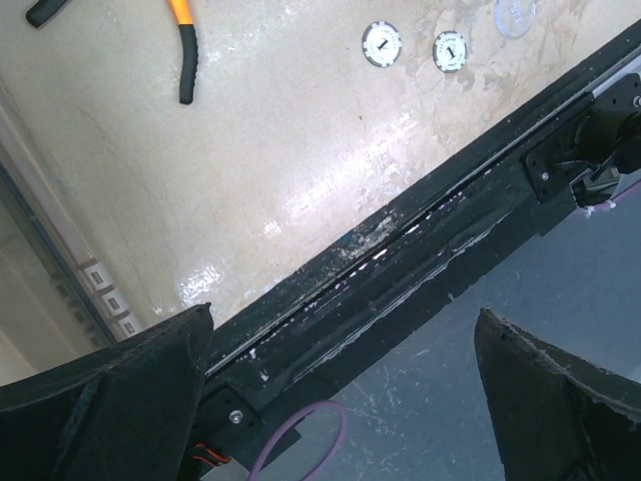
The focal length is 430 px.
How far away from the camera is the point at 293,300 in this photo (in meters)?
0.45

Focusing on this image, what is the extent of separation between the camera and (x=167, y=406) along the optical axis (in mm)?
115

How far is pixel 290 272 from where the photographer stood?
443 millimetres

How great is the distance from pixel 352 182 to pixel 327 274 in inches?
3.90

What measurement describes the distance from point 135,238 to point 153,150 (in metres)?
0.08

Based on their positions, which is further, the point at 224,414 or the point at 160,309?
the point at 224,414

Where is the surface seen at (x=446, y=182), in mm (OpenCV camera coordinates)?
(141, -64, 470)

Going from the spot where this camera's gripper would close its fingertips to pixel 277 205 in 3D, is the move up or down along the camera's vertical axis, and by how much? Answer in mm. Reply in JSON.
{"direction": "up", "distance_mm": 59}

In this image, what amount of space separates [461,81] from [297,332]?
1.039ft

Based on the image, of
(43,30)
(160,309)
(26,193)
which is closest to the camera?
(26,193)

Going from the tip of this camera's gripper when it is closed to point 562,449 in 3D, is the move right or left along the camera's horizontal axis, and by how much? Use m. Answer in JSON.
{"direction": "right", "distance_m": 0.038}

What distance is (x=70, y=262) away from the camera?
0.893 ft

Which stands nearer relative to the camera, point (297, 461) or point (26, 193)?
point (26, 193)

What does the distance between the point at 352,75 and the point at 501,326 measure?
13.53 inches

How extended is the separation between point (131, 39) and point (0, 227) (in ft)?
0.62

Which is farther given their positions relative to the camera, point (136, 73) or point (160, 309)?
point (160, 309)

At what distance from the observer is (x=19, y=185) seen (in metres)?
0.25

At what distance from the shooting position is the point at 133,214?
38.5 centimetres

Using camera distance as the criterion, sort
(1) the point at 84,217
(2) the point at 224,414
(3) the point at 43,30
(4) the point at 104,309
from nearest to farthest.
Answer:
(4) the point at 104,309
(3) the point at 43,30
(1) the point at 84,217
(2) the point at 224,414

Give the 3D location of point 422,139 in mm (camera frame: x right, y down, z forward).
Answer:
(108, -106, 447)

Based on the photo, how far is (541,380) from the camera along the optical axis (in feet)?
0.29

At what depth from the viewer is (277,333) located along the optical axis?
0.45m

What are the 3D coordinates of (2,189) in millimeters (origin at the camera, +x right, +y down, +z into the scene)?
(-167, -27, 245)

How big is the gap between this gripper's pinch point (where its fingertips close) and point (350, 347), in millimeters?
345

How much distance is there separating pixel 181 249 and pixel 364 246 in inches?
7.12

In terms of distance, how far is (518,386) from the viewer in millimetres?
100

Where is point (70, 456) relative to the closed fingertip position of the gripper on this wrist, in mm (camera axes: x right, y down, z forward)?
(-52, 12, -69)
